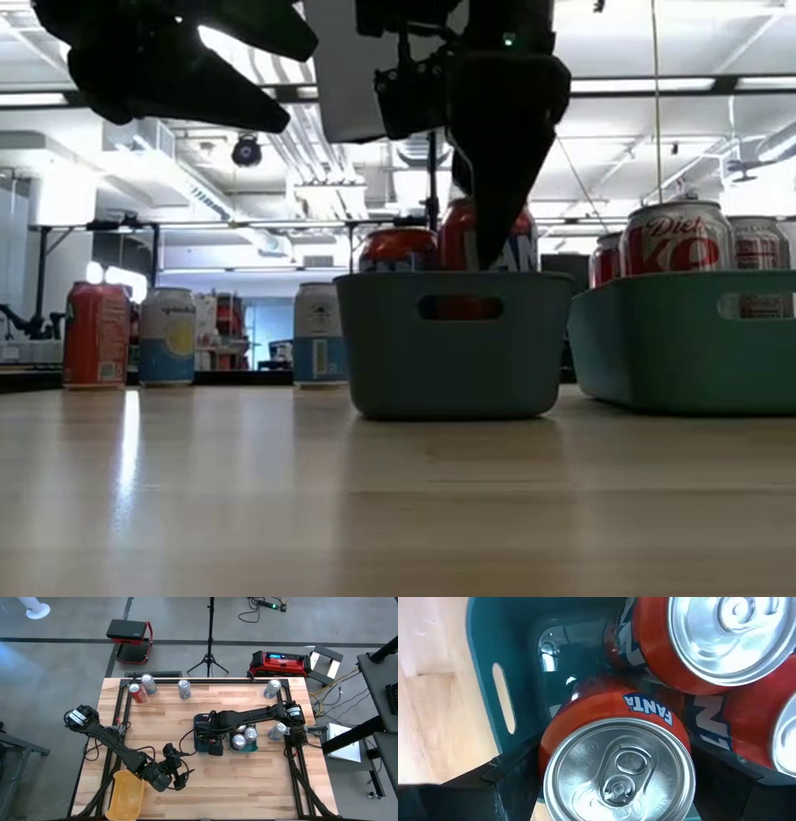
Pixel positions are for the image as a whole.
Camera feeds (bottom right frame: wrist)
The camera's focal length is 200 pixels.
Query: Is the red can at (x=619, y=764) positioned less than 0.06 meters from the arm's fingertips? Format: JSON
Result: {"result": true}
